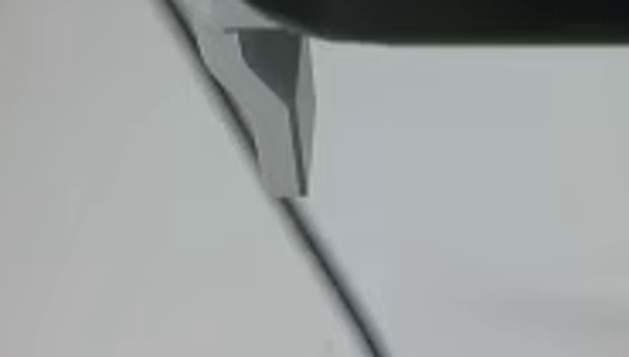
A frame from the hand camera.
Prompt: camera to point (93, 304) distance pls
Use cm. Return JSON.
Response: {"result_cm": 37.9}

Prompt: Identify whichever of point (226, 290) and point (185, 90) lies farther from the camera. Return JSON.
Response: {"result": "point (185, 90)"}

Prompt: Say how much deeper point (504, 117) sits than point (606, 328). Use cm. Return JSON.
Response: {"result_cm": 5.4}

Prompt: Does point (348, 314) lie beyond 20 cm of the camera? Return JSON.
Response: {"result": true}

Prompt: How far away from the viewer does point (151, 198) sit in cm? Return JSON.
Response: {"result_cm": 39.9}

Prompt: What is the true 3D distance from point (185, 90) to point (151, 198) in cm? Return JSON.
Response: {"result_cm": 5.3}

